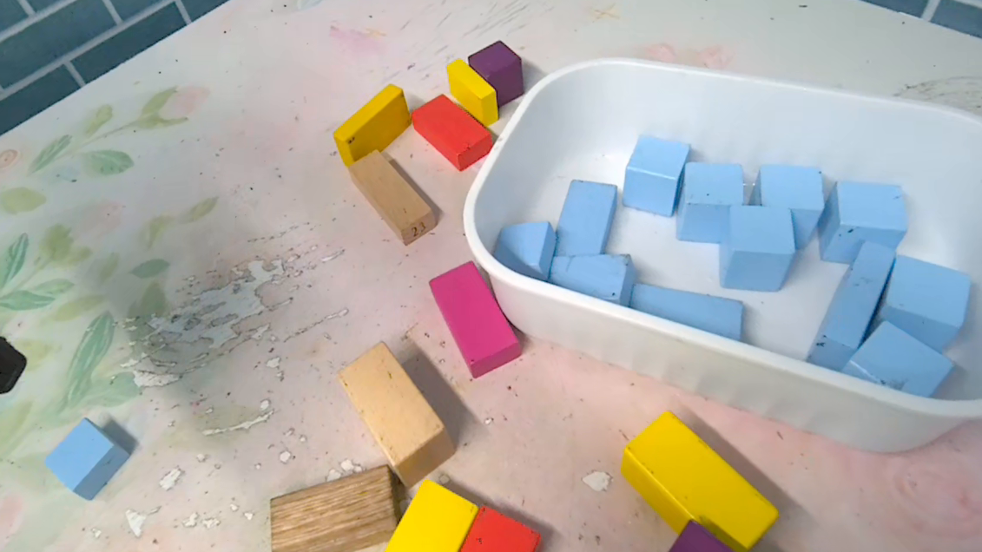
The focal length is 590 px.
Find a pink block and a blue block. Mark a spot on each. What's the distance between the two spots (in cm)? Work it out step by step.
Pink block: pixel (484, 339), depth ≈ 31.6 cm
Blue block: pixel (890, 361), depth ≈ 25.7 cm
Offset across the image ≈ 17.4 cm
Depth offset = 31.6 - 25.7 = 5.9 cm
Straight-line distance = √(offset across the image² + depth offset²) = √(17.4² + 5.9²) = 18.4 cm
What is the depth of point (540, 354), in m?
0.33
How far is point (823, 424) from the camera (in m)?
0.26
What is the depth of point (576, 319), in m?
0.27
